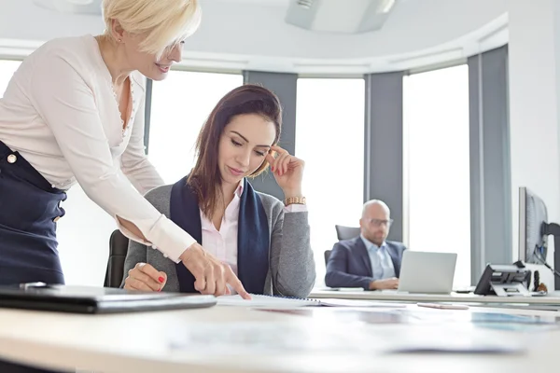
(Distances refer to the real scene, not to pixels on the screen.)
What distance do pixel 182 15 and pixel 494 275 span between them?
226 centimetres

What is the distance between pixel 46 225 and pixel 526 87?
4.23m

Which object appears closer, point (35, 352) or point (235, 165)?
point (35, 352)

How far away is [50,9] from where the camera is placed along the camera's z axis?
5.74 m

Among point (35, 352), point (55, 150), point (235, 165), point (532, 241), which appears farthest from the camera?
point (532, 241)

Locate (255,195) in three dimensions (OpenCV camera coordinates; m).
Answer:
(-0.08, 0.03, 1.91)

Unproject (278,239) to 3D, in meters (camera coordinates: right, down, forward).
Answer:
(0.00, 0.16, 1.88)

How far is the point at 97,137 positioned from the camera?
1223mm

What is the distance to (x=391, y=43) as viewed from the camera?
5914 millimetres

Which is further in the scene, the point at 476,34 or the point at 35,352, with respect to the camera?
the point at 476,34

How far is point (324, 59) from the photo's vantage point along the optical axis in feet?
19.9

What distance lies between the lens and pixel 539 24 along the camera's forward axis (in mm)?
4660

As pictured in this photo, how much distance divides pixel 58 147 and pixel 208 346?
1.07m

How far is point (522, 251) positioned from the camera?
3.05 meters

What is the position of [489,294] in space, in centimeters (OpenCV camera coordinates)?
(105, 54, 305)

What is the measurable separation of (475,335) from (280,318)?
0.22 m

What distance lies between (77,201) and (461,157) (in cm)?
341

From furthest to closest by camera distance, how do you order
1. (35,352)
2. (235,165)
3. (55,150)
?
(235,165)
(55,150)
(35,352)

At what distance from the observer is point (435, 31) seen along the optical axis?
5.70 metres

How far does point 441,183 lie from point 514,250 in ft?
3.38

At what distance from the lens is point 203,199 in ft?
6.12

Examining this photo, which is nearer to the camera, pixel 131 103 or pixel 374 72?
pixel 131 103

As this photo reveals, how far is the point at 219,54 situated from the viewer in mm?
5984
